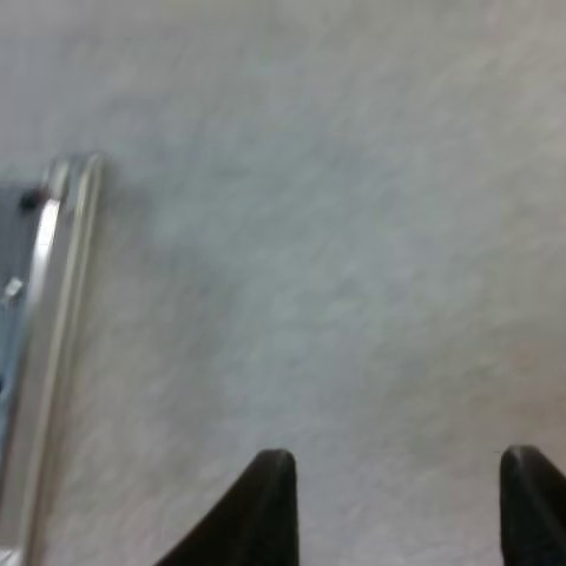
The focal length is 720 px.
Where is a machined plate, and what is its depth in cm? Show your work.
Location: (32, 230)
Edge pixels: (37, 183), (37, 524)
Span in the image = 524 − 183 = 341 px
Real span ≈ 17.9 cm
Distance from the camera = focal length × real span ÷ span in the image = 720 × 17.9 ÷ 341 = 37.8 cm
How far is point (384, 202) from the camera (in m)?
0.449
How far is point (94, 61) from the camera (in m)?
0.474
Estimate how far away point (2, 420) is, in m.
0.341
